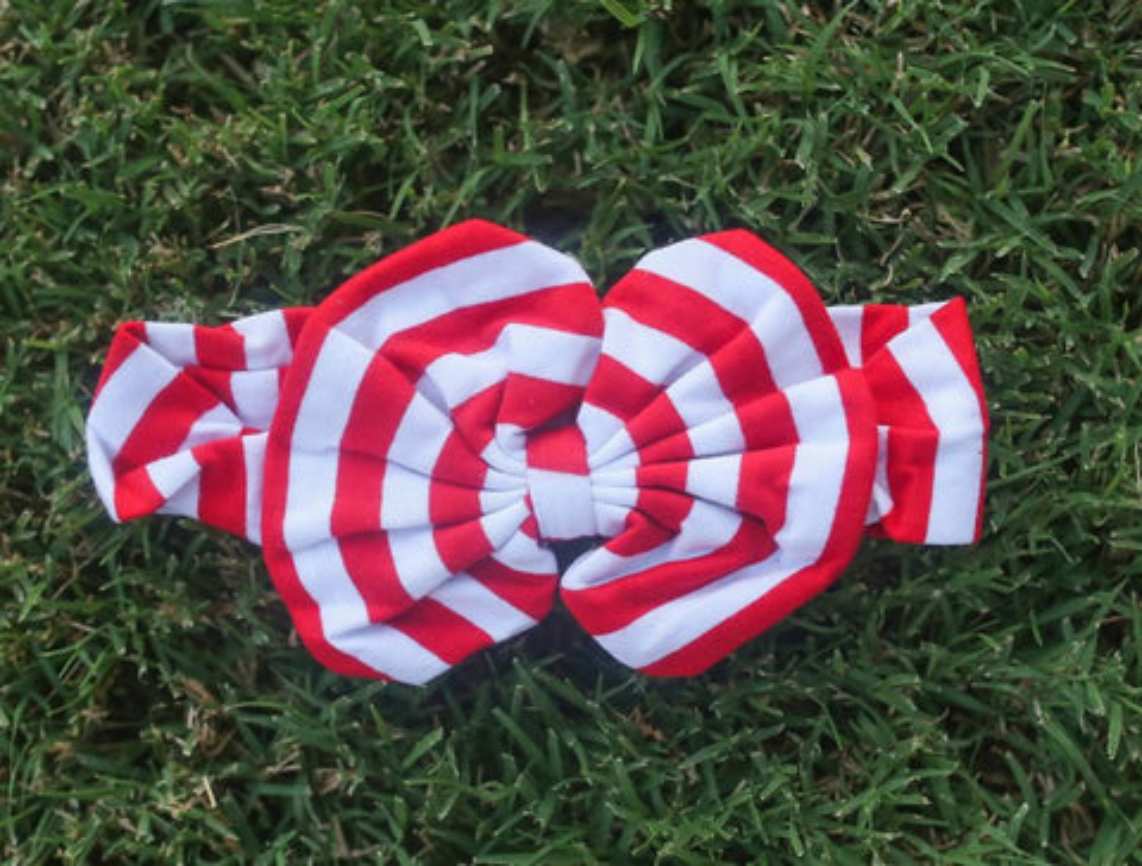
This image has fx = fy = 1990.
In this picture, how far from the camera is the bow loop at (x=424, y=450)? About 44.7 centimeters.
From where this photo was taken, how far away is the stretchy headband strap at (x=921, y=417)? Somewhere near 45.0 centimeters.
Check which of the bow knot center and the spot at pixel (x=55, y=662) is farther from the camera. It would be the spot at pixel (x=55, y=662).
